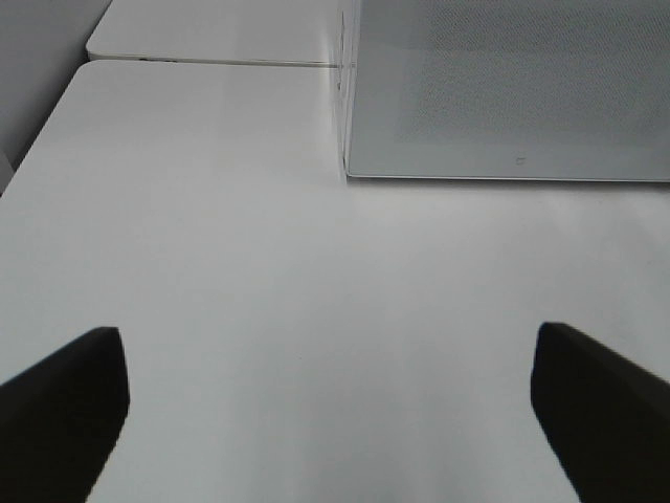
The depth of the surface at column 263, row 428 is 0.35 m.
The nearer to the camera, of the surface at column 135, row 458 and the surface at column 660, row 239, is the surface at column 135, row 458.
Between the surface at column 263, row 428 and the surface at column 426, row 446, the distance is 0.11 m.
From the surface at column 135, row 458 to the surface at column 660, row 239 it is 0.45 m.
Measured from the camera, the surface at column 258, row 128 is 0.56 m away.
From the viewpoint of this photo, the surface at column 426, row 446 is 0.34 m away.
